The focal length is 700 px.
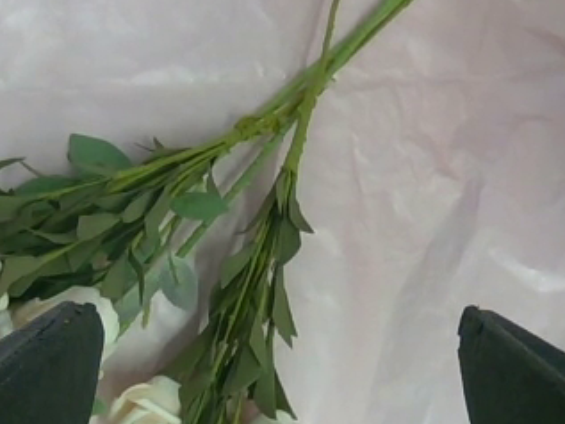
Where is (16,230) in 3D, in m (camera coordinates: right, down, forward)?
(-0.116, 0.008, 0.306)

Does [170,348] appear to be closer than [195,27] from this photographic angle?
Yes

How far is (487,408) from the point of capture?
0.13m

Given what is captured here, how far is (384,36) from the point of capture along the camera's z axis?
48.3 centimetres

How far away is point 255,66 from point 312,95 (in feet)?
0.13

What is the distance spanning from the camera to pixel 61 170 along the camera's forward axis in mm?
367

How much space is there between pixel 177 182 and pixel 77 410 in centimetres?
24.1

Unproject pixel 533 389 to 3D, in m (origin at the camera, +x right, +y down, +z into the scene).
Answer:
(0.038, 0.026, 0.103)

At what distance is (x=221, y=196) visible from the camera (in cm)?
39.0

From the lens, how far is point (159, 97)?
0.40 metres

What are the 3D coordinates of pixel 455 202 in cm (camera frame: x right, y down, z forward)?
(12.0, -0.7, 48.5)

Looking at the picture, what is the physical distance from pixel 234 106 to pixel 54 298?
17.1cm

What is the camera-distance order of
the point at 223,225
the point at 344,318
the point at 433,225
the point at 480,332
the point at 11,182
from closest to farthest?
the point at 480,332 < the point at 11,182 < the point at 223,225 < the point at 344,318 < the point at 433,225

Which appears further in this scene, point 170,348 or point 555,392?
point 170,348

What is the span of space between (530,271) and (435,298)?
2.76 inches

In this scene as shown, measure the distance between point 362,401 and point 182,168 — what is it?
191 millimetres

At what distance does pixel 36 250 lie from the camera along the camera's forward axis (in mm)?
305

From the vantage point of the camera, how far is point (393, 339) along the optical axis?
0.46 m

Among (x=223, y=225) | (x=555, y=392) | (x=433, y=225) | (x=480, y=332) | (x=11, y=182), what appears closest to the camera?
(x=555, y=392)

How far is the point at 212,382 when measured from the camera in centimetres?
35.9

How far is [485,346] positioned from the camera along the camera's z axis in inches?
4.99

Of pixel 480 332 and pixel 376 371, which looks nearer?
pixel 480 332

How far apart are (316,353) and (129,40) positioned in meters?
0.21
